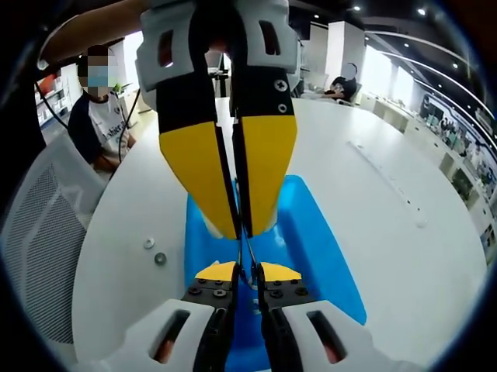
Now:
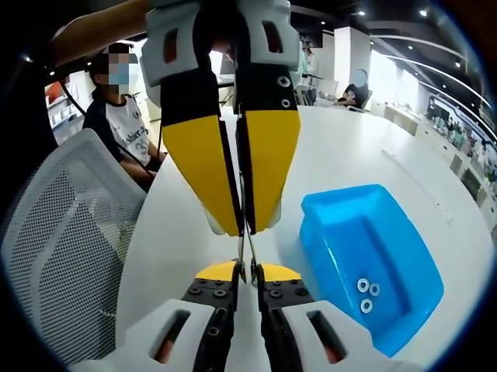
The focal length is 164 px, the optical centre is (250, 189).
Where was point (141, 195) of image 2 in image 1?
[103, 188]
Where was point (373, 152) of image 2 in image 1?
[334, 142]
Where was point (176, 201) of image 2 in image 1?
[125, 190]
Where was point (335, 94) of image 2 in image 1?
[324, 86]
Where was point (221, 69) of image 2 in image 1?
hidden
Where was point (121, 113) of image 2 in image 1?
[103, 109]
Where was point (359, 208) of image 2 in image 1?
hidden
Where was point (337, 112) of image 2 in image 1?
[311, 103]
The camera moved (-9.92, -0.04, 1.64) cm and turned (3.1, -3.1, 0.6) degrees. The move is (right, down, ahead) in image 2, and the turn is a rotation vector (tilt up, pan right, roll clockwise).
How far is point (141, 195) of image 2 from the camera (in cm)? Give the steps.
In image 1: (103, 188)
Lens distortion: too large to triangulate
Depth ≈ 22.9 cm
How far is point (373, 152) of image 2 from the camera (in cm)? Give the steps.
In image 1: (334, 142)
Lens distortion: too large to triangulate
Depth ≈ 33.8 cm
